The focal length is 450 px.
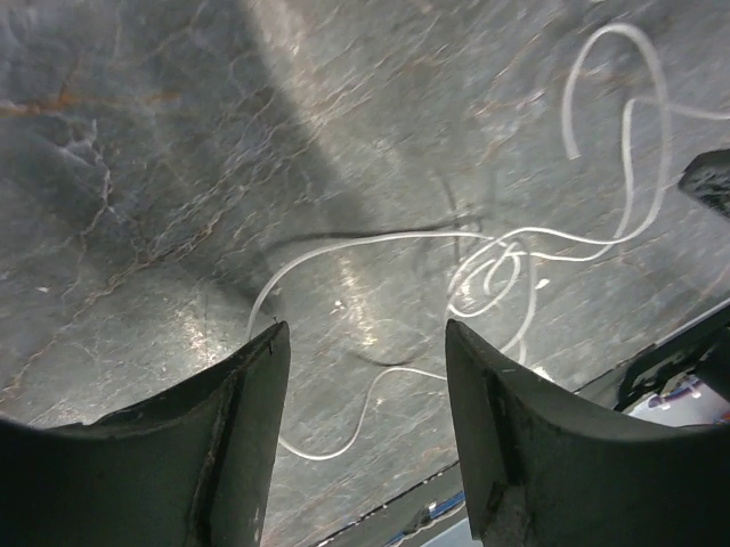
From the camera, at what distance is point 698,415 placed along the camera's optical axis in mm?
538

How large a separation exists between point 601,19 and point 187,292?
0.154 meters

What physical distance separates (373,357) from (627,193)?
0.459ft

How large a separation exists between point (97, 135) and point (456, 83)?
0.095 m

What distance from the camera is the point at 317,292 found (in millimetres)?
156

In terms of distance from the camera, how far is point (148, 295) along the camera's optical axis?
0.127 metres

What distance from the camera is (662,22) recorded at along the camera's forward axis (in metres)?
0.152

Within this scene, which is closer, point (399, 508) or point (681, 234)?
point (681, 234)

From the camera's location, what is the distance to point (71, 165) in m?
0.099

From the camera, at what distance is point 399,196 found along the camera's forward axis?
0.146 metres

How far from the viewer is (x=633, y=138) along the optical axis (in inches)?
7.22

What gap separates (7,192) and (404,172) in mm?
101

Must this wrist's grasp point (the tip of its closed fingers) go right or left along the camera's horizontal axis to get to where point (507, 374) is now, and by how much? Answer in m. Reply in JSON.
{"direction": "right", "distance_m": 0.032}

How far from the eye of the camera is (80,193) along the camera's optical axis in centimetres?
10.3

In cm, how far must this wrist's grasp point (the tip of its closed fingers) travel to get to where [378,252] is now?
2.9

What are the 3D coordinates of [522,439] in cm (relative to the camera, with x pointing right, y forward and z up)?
(2.5, 7.3, -2.7)

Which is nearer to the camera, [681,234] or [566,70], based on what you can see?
[566,70]

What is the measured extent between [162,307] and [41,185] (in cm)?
4.6

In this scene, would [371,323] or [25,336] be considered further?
[371,323]

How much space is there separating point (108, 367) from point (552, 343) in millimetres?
231

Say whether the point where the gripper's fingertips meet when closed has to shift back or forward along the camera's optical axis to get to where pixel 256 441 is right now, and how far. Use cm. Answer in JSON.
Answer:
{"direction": "back", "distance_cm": 4.4}

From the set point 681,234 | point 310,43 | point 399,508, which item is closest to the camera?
point 310,43

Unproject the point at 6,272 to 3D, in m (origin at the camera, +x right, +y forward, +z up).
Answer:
(-0.088, 0.106, 0.000)

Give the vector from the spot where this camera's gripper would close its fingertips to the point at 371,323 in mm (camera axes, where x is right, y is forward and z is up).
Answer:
(2, 30, 0)

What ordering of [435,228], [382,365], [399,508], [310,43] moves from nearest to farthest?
[310,43], [435,228], [382,365], [399,508]

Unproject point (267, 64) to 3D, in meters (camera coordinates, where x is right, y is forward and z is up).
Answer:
(-0.025, 0.104, 0.049)

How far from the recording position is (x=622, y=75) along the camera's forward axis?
0.159 m
